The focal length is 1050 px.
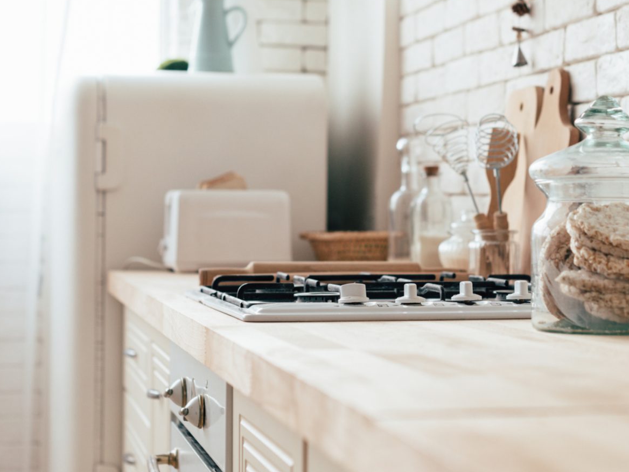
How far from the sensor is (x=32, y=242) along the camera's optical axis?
10.2ft

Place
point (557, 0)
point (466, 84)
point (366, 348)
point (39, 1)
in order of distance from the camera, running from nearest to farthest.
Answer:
point (366, 348)
point (557, 0)
point (466, 84)
point (39, 1)

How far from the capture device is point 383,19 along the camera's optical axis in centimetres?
294

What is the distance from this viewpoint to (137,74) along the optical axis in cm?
291

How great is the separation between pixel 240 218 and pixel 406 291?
3.79 ft

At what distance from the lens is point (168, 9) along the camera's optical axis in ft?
11.1

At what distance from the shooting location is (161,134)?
2.76m

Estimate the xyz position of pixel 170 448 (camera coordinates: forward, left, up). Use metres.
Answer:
(1.73, 0.23, -0.35)

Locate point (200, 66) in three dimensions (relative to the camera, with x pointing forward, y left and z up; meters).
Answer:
(3.02, 0.32, 0.49)

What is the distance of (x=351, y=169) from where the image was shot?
314 cm

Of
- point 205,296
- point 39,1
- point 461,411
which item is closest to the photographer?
point 461,411

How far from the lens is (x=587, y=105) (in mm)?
1914

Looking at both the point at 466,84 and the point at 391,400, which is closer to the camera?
the point at 391,400

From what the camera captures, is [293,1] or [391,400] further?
[293,1]

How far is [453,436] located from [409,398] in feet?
0.41

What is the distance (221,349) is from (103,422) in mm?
1576

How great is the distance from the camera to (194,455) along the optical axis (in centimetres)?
150

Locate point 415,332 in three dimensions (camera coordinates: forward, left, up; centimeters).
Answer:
(119, -12, -11)

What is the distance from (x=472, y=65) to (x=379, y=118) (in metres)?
0.51

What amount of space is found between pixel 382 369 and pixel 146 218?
6.32 feet

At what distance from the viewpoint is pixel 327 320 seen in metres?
1.33

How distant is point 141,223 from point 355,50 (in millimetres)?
904

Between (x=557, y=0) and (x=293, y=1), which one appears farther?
(x=293, y=1)
